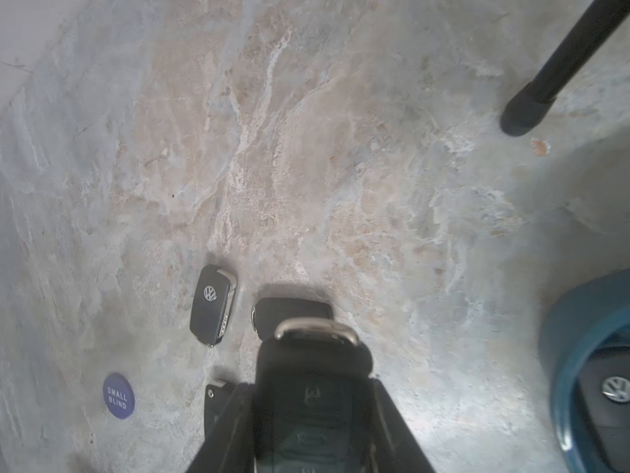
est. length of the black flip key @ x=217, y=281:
7 cm.
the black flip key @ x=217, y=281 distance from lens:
26 cm.
